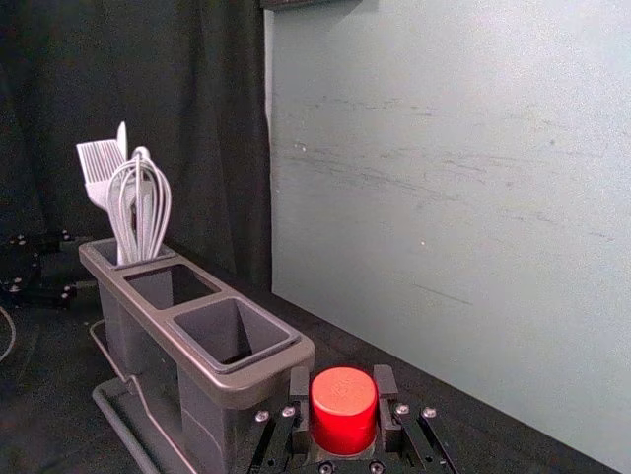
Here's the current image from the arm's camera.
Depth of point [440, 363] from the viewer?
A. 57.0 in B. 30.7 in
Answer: B
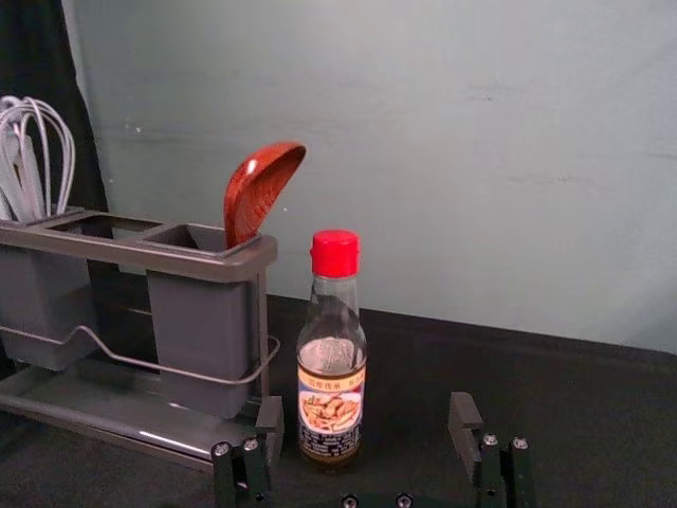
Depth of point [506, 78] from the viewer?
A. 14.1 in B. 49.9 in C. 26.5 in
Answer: C
